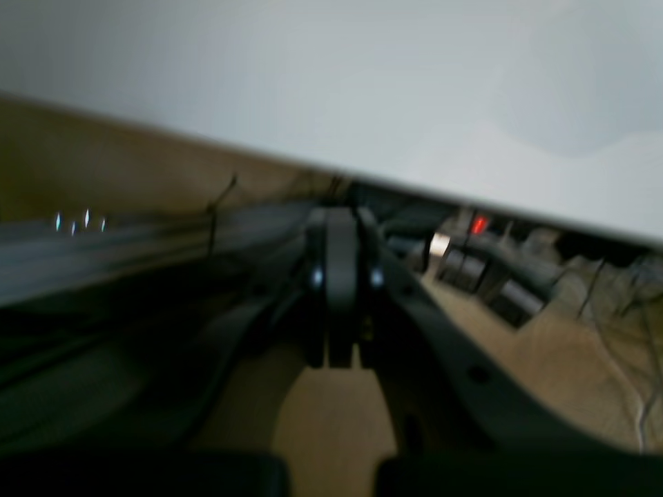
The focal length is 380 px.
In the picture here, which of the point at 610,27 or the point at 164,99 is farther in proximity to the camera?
the point at 164,99

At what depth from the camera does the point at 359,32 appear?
0.162m

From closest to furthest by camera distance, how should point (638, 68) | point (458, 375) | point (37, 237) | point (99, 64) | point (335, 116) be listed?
point (458, 375) < point (638, 68) < point (335, 116) < point (99, 64) < point (37, 237)

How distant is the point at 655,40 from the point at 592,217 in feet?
0.184

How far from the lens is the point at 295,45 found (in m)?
0.179

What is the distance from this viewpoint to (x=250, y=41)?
0.626 feet

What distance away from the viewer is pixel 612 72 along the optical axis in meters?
0.119

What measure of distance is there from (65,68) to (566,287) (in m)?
0.839

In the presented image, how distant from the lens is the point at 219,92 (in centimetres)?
20.6

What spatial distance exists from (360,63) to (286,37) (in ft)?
0.140

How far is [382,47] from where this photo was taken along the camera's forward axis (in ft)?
0.518

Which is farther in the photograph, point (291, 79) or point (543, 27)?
point (291, 79)

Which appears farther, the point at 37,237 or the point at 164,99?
the point at 37,237

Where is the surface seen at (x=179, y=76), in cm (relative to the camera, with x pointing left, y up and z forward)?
(8.7, 10.0, 21.8)

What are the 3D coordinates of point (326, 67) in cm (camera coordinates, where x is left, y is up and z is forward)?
(0.2, 8.3, 17.3)

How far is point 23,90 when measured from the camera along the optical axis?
1.015 feet

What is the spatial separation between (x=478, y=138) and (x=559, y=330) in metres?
0.772

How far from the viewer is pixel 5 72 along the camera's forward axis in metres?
0.319

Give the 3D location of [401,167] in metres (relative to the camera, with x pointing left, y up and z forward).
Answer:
(-0.030, 0.035, 0.162)

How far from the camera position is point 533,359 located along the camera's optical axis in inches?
31.40

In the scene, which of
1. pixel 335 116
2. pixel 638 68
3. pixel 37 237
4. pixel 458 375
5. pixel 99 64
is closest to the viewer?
pixel 458 375

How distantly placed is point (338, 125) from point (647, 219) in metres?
0.123

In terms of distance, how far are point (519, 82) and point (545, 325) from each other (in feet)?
2.554
